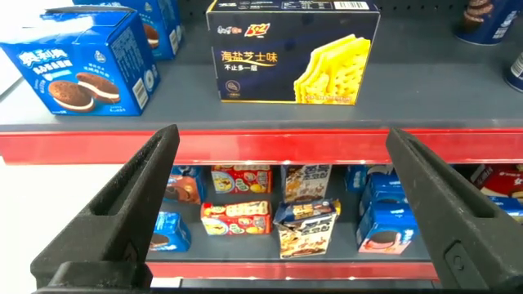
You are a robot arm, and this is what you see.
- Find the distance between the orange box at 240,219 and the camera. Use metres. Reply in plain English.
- The distance from the camera to the orange box at 240,219 is 0.609 metres.
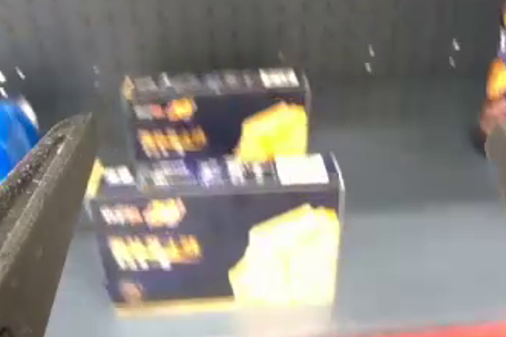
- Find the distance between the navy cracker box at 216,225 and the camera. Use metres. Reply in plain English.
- The distance from the camera to the navy cracker box at 216,225 is 0.332 metres.
